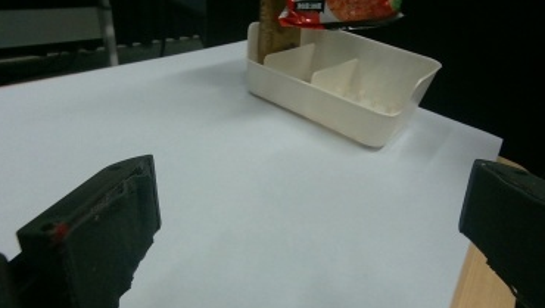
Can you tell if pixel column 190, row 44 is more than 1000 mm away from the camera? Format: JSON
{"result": true}
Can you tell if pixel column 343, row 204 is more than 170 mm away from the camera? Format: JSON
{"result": true}
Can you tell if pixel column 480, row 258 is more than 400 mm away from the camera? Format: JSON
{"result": false}
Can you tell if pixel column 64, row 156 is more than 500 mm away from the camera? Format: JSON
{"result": false}
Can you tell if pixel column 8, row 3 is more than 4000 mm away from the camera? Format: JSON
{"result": false}
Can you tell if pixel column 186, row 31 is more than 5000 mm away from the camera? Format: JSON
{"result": false}
